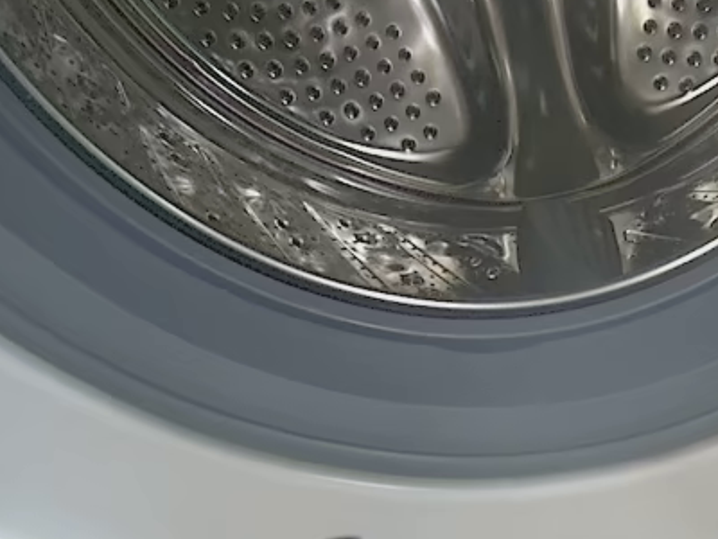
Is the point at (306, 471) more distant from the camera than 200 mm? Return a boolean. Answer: True
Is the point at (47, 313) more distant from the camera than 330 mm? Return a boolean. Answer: False
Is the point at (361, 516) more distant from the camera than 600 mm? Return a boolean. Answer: False
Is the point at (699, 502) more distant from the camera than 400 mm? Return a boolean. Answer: False
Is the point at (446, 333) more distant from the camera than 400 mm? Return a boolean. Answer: False
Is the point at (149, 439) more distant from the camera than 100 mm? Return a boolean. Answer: True
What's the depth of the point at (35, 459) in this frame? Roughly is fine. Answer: 264 mm
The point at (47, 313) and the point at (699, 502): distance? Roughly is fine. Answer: 188 mm
